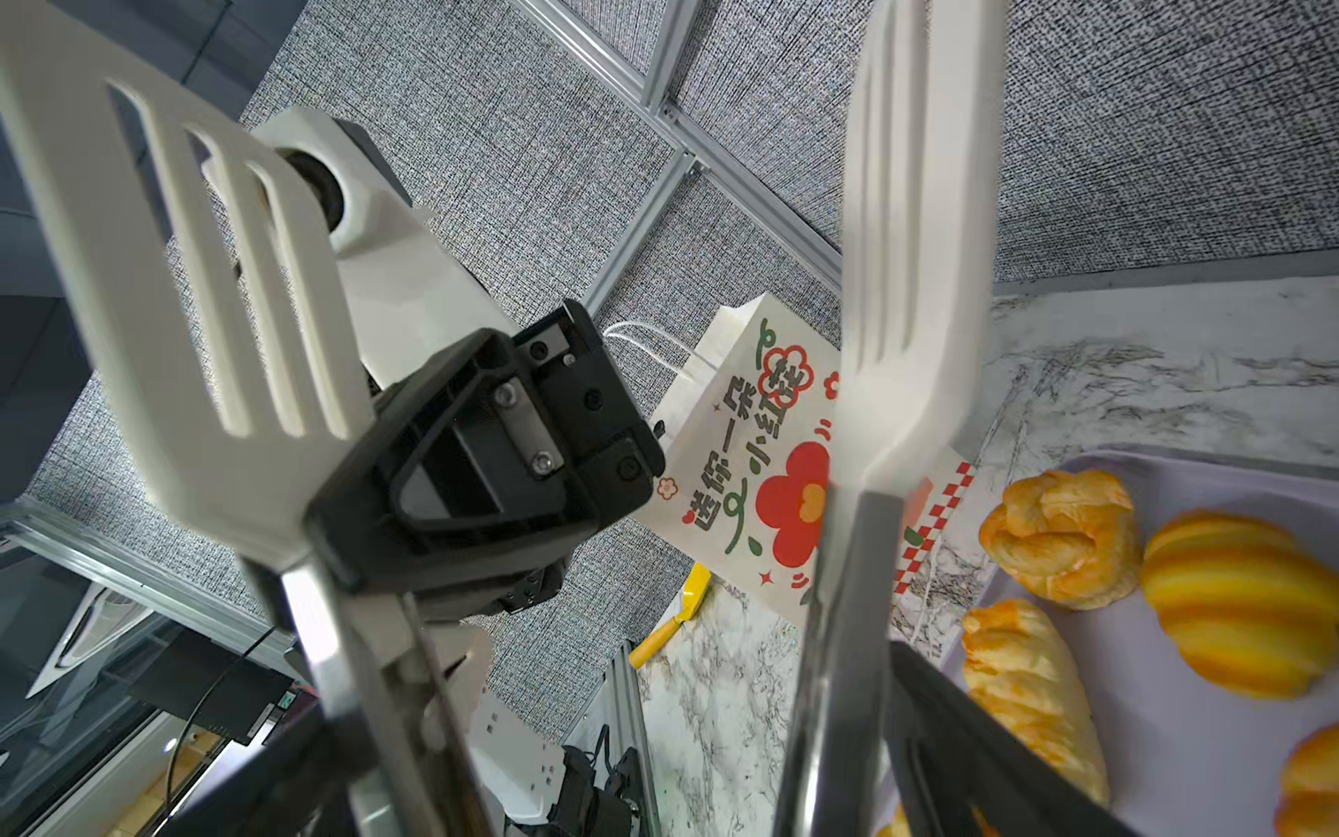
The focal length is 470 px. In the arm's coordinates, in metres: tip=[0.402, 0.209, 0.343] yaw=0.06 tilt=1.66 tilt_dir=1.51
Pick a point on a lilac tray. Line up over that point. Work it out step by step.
Lilac tray: at (1197, 745)
Spot straight below the gripper: (655, 673)
Offset right in the image ≈ 0.052 m
Offset up in the image ≈ 0.109 m (measured in the arm's xy plane; from this camera angle, the point appears below the landing spot)
Image right, in the arm's axes = (cos(yaw), sin(yaw)) = (cos(0.06), sin(0.06)) = (0.998, 0.060)
Image up, in the arm's axes = (-sin(yaw), cos(yaw)) = (-0.060, 0.998)
Move = offset right · image right + offset up · image up = 0.052 · (0.998, 0.060) + 0.109 · (-0.060, 0.998) = (0.045, 0.112) m
Goal = tip + move = (0.402, 0.209) + (0.045, 0.112) = (0.447, 0.321) m
Length of the move = √(0.045² + 0.112²) = 0.121 m
Already lined up (within 0.02 m)? 0.121 ≥ 0.02, so no
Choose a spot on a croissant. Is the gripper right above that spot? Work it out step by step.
Croissant: at (1062, 533)
Spot straight below the gripper: (655, 673)
Offset right in the image ≈ 0.093 m
Offset up in the image ≈ 0.199 m
Image right, in the arm's axes = (cos(yaw), sin(yaw)) = (cos(0.06), sin(0.06)) = (0.998, 0.060)
Image up, in the arm's axes = (-sin(yaw), cos(yaw)) = (-0.060, 0.998)
Move = offset right · image right + offset up · image up = 0.093 · (0.998, 0.060) + 0.199 · (-0.060, 0.998) = (0.081, 0.204) m
Goal = tip + move = (0.402, 0.209) + (0.081, 0.204) = (0.483, 0.413) m
Length of the move = √(0.081² + 0.204²) = 0.219 m
Lined up (within 0.02 m)? 0.219 ≥ 0.02, so no
